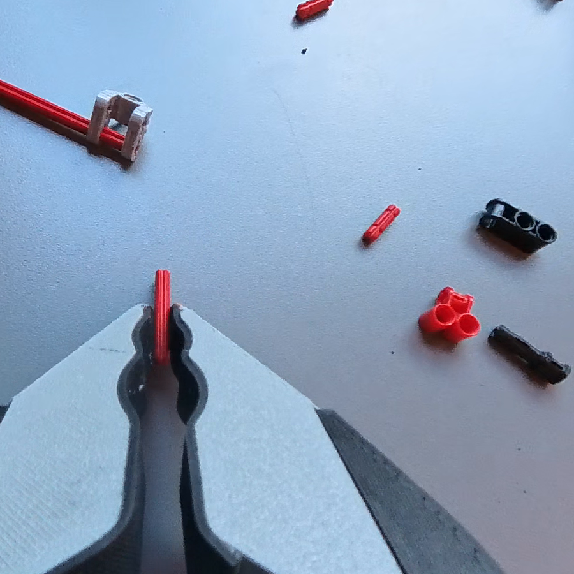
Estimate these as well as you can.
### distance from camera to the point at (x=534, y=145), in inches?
That's 8.9in.

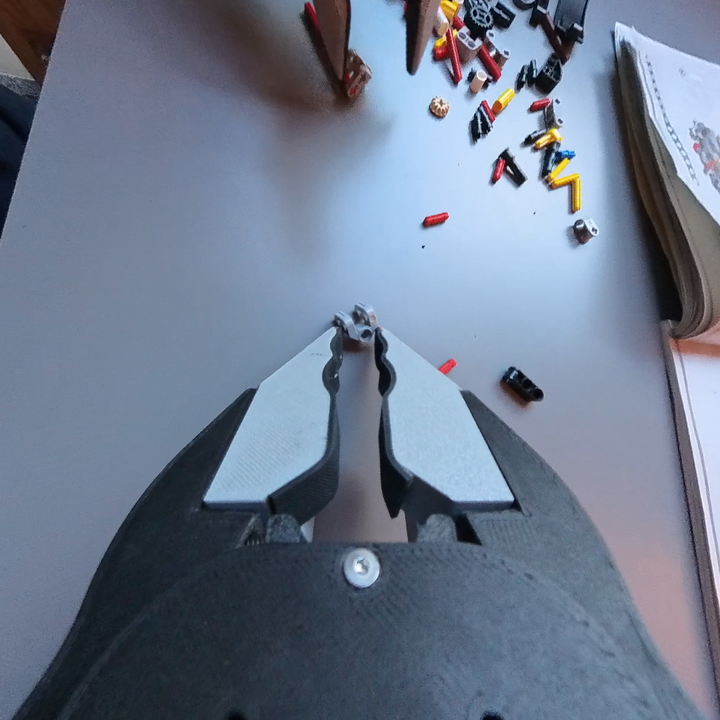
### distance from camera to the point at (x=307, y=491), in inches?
That's 2.7in.

